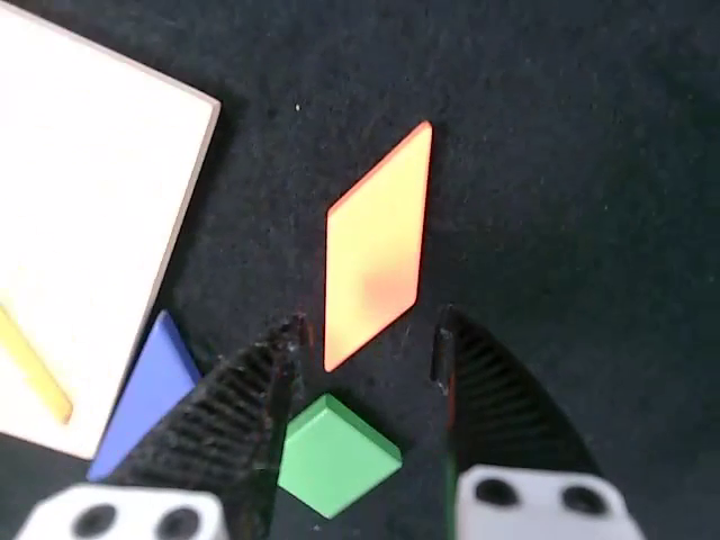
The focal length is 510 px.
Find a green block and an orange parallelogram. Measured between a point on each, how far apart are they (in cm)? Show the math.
Green block: at (335, 458), depth ≈ 17.1 cm
Orange parallelogram: at (376, 219), depth ≈ 14.3 cm
Difference in the image plane ≈ 7.8 cm
Depth difference = 17.1 − 14.3 = 2.8 cm
Distance = √(difference in the image plane² + depth difference²) = √(7.8² + 2.8²) = 8.3 cm
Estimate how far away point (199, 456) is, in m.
0.086
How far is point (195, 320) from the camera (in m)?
0.159
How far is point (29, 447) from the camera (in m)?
0.175
